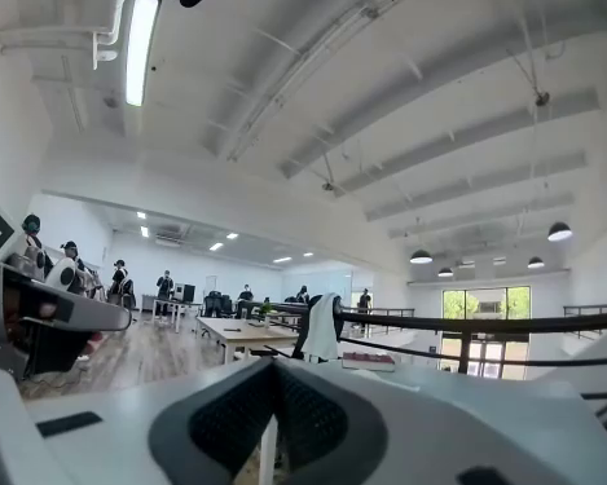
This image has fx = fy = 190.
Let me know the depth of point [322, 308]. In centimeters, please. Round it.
148 cm.

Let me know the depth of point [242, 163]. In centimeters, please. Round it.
367 cm.

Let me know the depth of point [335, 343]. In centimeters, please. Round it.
126 cm.

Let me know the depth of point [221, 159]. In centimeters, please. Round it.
326 cm.

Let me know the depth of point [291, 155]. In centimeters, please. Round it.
371 cm.

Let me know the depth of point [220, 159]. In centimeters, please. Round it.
325 cm.

